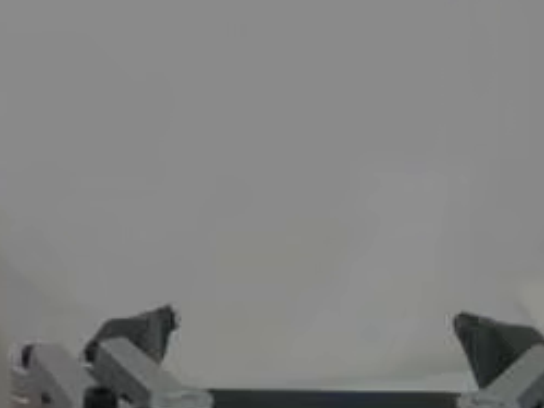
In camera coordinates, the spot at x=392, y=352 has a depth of 669 mm.
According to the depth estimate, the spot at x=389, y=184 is 635 mm from the camera.
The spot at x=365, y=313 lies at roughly 663 mm from the camera.
